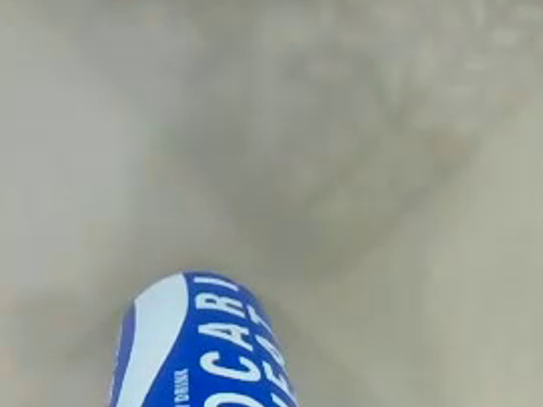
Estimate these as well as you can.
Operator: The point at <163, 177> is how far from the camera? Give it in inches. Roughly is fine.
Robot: 9 inches or so.
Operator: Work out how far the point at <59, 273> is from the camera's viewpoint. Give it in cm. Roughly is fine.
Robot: Roughly 24 centimetres from the viewpoint.
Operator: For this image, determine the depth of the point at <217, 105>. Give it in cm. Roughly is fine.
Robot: Approximately 24 centimetres.
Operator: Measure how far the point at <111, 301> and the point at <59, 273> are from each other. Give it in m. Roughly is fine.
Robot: About 0.02 metres, straight-line.
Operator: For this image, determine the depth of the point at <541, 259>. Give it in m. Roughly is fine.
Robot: Estimated at 0.26 metres.
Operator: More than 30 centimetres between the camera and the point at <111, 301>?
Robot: No
